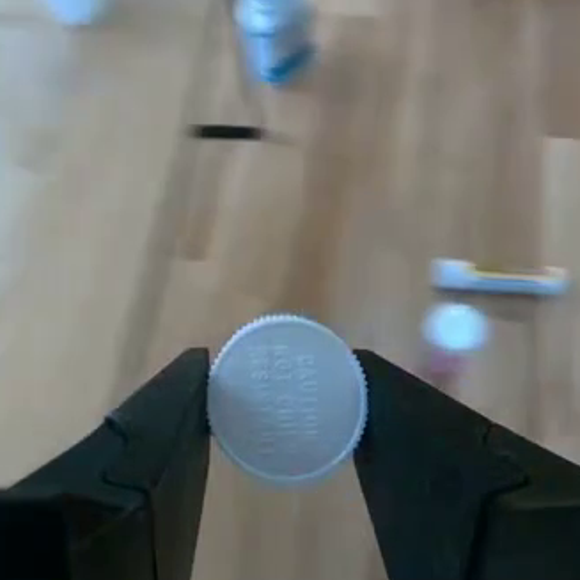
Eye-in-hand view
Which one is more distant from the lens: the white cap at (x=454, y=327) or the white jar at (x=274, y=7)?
The white jar

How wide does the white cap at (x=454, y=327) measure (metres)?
Roughly 0.033 m

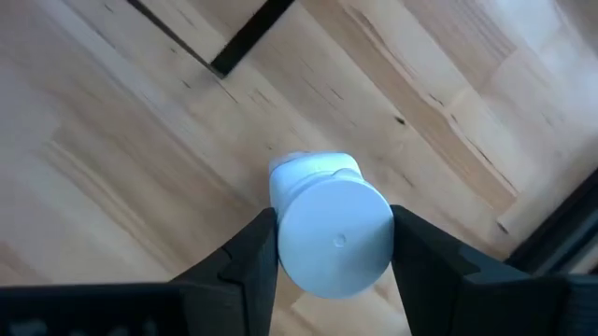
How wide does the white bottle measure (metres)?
Roughly 0.036 m

